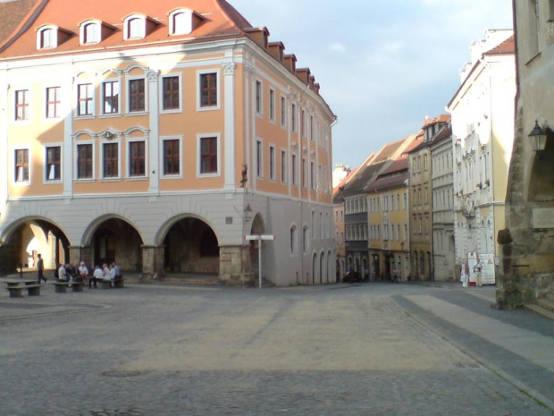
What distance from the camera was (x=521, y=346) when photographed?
1348 cm

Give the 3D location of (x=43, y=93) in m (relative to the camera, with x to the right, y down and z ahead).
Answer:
(-13.26, -6.49, 43.50)

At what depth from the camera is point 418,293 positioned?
3073 centimetres

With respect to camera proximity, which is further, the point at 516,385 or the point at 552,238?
the point at 552,238

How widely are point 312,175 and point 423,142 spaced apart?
60.7 ft

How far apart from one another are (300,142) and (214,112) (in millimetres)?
13142

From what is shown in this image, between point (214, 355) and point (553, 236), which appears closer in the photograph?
point (214, 355)

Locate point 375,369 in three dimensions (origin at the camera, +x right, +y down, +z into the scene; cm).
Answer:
(148, 241, 1148)

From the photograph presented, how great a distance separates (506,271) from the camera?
789 inches

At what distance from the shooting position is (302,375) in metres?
10.9

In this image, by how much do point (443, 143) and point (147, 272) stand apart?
32889 millimetres

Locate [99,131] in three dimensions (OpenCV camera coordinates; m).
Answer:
(-9.77, -4.23, 42.22)

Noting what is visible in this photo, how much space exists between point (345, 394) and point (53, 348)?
674 centimetres

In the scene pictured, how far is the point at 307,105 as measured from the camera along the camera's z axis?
2154 inches

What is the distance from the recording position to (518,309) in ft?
65.8

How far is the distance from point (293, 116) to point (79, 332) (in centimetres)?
3527

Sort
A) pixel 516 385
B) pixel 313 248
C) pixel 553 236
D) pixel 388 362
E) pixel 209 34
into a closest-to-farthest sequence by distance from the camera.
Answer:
1. pixel 516 385
2. pixel 388 362
3. pixel 553 236
4. pixel 209 34
5. pixel 313 248

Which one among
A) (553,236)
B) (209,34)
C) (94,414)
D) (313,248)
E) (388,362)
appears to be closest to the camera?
(94,414)

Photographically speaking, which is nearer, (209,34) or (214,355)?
(214,355)

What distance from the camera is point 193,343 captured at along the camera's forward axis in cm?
1467

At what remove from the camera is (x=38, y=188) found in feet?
143

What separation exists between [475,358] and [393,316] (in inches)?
335

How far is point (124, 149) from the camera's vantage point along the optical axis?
137 ft
